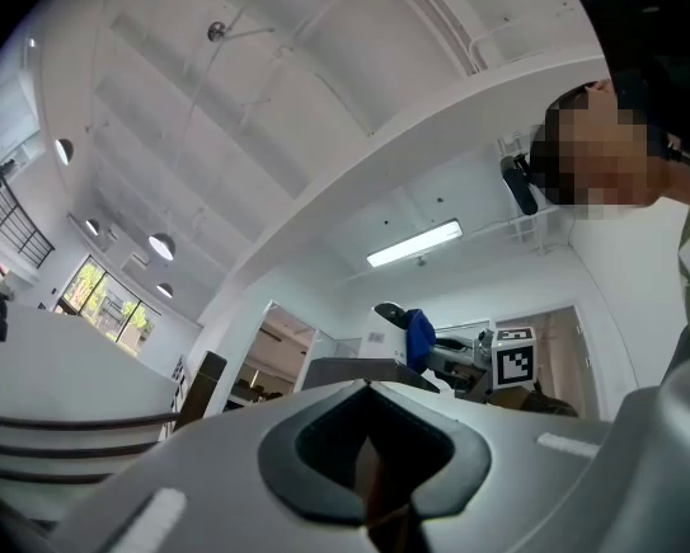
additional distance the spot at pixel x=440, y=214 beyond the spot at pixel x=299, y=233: 1.12 m
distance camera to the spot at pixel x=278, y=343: 6.37 m
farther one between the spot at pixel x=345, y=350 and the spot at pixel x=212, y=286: The spot at pixel x=212, y=286
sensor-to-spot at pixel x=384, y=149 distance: 0.78 m
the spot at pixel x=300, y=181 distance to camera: 2.68 m
